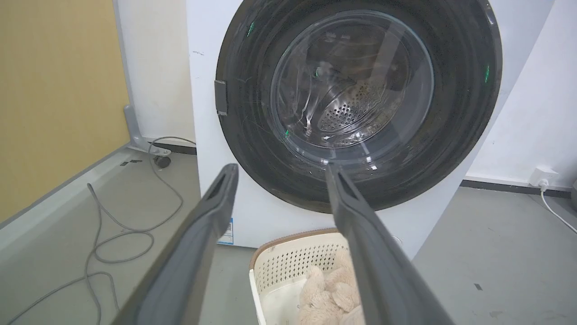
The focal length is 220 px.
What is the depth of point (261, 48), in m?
0.37
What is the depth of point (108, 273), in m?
0.57
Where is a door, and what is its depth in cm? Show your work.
Position in the image: (460, 113)
Opposite edges: (217, 106), (494, 106)
Size in the image = 494 - 217 = 277 px
Physical size ≈ 48.3 cm
Depth = focal length × physical size / size in the image = 220 × 48.3 / 277 = 38.4 cm
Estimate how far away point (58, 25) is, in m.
0.61
